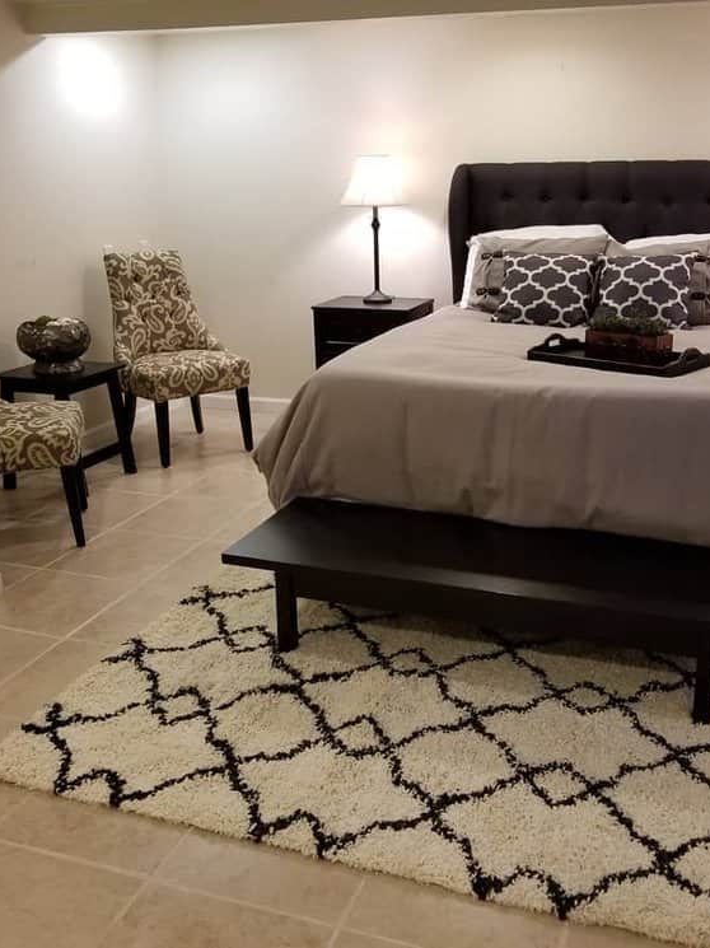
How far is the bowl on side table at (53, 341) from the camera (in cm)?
425.4
